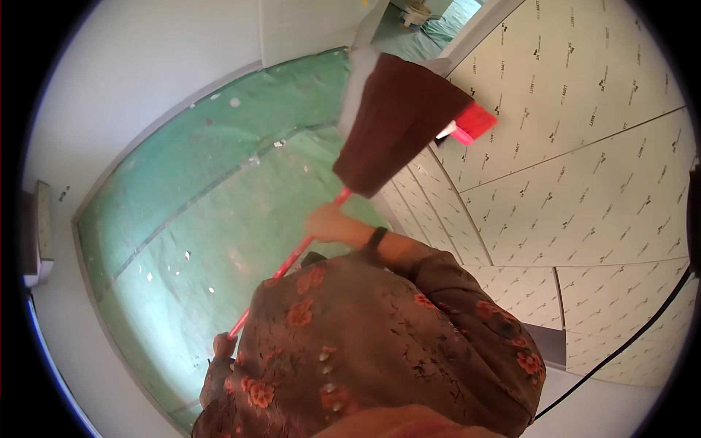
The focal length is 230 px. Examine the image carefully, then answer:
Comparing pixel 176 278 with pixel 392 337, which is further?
pixel 176 278

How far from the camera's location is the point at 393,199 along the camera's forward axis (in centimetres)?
134.6

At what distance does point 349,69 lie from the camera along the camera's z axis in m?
1.548

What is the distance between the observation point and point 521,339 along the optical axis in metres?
0.154

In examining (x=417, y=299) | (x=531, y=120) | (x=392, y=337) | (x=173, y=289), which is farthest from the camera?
(x=173, y=289)

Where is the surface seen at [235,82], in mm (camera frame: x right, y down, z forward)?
(-973, -1067, 1269)

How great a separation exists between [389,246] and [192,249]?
4.451 ft

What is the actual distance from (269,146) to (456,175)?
3.781 feet

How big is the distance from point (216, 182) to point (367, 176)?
1177 mm

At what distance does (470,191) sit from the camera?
0.781 metres

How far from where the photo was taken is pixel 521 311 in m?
0.803

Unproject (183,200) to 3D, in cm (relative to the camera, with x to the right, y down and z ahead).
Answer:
(-120.8, -14.7, 115.7)

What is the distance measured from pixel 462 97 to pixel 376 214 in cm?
110.2

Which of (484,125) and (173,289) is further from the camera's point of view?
(173,289)

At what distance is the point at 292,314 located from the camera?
260 mm

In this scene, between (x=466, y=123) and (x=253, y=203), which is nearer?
(x=466, y=123)

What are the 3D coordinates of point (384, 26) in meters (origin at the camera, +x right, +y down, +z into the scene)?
(0.213, -1.850, 1.506)

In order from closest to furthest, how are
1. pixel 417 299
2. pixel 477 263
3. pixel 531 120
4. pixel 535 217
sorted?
pixel 417 299
pixel 531 120
pixel 535 217
pixel 477 263

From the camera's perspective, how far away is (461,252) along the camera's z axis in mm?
1016

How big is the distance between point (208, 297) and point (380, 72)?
4.980ft

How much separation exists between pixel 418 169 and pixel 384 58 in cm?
57.9

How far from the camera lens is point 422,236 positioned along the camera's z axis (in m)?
1.271

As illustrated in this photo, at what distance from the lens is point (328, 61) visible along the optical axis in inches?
58.73
